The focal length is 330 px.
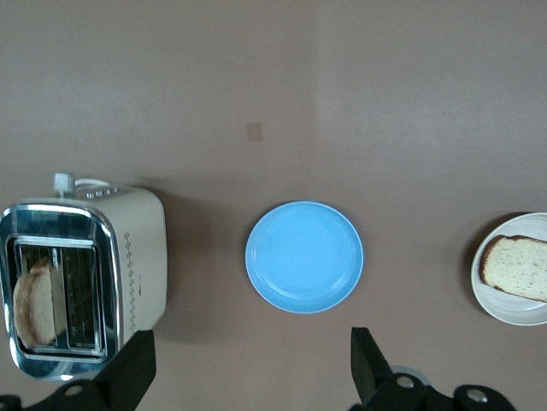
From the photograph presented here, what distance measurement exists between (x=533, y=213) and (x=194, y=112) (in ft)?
1.892

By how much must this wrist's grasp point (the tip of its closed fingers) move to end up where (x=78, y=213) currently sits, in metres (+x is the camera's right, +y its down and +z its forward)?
(-0.228, -0.057, 0.231)

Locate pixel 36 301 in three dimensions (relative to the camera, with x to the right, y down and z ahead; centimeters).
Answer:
(-28.3, 10.9, 38.7)

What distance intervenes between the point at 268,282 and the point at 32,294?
339mm

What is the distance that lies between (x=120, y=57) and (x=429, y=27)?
0.494 metres

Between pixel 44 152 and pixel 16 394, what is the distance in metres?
0.497

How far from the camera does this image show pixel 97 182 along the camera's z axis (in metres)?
0.571

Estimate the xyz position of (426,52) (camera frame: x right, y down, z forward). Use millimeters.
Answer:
(236, -245, 514)

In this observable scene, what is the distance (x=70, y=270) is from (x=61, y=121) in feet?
0.931

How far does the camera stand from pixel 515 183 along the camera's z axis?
0.544 m

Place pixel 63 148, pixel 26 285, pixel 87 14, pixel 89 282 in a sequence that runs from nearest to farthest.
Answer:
pixel 26 285 < pixel 89 282 < pixel 87 14 < pixel 63 148

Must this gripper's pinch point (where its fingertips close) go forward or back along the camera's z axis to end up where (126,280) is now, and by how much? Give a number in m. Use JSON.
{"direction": "forward", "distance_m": 0.271}

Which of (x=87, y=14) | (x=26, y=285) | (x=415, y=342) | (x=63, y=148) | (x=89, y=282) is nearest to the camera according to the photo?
(x=26, y=285)

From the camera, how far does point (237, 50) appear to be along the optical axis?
526 mm

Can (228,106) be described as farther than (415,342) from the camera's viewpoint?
No

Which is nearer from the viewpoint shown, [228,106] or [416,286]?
[228,106]

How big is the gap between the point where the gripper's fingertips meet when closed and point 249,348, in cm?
50.2

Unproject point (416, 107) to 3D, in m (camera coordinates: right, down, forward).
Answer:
(0.226, -0.163, 0.530)

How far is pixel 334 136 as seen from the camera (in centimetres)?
54.4

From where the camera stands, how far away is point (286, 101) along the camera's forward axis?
1.761ft

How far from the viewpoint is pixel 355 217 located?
1.859ft

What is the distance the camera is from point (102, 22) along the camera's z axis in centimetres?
52.7

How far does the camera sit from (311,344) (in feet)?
2.019

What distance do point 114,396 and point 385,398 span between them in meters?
0.090

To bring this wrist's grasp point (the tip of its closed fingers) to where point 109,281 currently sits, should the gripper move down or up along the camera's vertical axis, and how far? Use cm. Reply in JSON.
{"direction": "down", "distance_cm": 2.8}

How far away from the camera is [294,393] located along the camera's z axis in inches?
25.06
